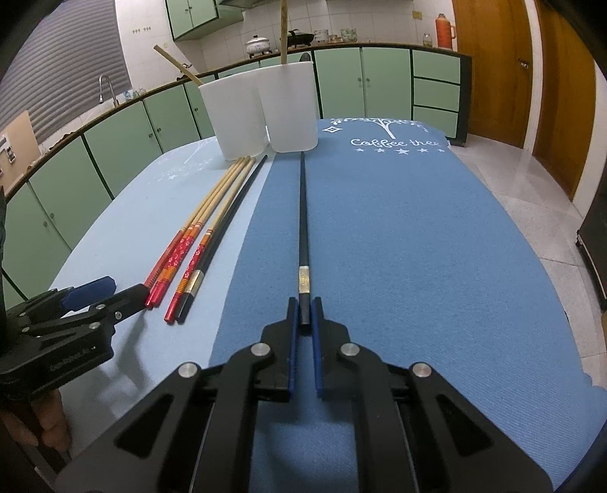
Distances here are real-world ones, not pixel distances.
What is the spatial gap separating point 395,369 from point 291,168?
0.768 feet

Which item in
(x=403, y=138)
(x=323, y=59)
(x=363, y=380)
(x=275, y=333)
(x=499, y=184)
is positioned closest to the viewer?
(x=363, y=380)

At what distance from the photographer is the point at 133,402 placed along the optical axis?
8.9 centimetres

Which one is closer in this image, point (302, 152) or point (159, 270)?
point (159, 270)

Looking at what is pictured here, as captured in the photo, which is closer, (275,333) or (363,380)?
(363,380)

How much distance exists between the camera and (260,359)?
7.2cm

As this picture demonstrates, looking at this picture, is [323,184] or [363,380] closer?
[363,380]

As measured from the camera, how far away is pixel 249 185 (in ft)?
0.79

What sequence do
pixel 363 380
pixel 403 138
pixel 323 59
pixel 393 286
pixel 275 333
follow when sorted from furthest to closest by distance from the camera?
1. pixel 323 59
2. pixel 403 138
3. pixel 393 286
4. pixel 275 333
5. pixel 363 380

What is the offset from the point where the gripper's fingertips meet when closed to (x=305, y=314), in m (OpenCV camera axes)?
(-0.001, -0.002, -0.010)

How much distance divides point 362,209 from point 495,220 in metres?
0.13

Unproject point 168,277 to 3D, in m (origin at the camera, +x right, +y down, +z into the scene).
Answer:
(-0.105, 0.022, 0.156)

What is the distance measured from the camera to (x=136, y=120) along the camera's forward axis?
1.04 metres

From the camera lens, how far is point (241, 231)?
7.35 inches

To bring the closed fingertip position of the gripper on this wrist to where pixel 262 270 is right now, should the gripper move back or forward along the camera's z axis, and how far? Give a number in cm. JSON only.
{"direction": "forward", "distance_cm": 2.5}

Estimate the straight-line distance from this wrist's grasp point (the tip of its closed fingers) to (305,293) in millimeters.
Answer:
11

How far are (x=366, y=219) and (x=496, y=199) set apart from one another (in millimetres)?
152

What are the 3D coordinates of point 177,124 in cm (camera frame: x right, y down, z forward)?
(-95.7, -93.3, 138.5)

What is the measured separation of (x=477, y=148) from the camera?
141.6cm

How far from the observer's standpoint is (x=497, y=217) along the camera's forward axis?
158mm

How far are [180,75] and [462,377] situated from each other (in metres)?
2.82

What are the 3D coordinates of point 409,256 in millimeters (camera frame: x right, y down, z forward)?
(70, 5, 145)

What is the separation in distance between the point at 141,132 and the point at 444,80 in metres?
2.11

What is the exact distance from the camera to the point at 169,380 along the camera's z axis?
57 mm

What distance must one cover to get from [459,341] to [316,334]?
8.0cm

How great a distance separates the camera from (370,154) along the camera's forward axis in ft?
0.86

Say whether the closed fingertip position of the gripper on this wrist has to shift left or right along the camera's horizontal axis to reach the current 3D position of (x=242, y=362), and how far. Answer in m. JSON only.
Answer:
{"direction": "left", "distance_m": 0.022}
